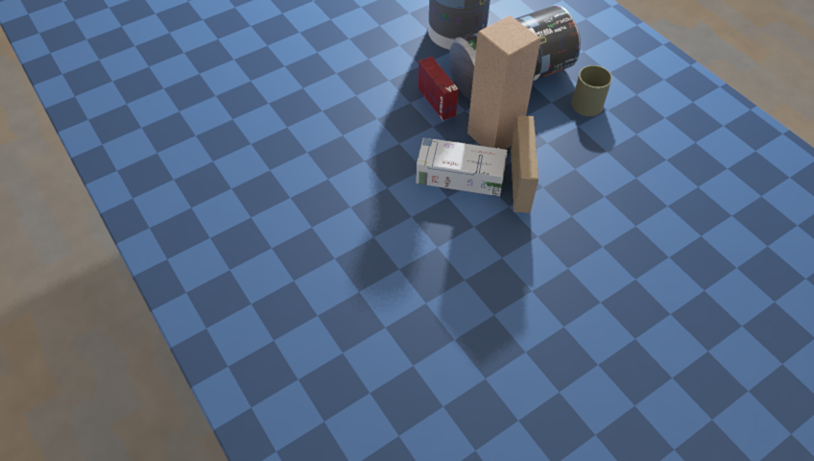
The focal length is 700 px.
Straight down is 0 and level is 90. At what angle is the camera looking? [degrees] 35
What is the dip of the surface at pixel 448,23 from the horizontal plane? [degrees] 90
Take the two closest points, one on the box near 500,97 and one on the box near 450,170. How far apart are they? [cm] 1.4
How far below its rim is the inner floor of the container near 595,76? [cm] 3.4
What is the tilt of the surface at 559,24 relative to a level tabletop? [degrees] 21
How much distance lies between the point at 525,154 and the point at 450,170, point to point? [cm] 6.9
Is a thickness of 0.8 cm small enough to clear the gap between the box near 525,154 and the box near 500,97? nope
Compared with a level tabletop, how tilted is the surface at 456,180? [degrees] 90
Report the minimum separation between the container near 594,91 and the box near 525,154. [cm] 7.8
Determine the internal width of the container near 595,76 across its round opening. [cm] 3.0
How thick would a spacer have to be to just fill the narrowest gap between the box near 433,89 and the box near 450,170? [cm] 5.2
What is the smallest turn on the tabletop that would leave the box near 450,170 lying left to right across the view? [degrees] 11
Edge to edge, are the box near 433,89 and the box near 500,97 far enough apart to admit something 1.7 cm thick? yep
